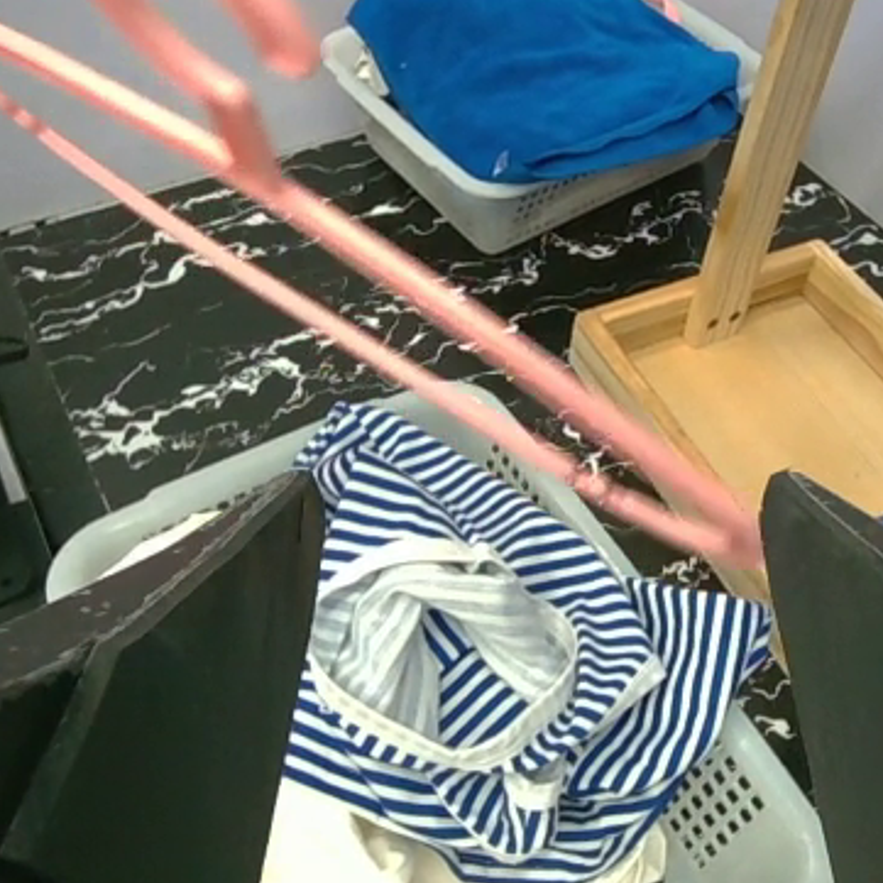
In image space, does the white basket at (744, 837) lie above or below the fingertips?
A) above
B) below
B
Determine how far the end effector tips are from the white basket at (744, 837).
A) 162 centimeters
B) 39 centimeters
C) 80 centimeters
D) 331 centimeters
B
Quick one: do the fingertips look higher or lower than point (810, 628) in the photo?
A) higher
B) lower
A
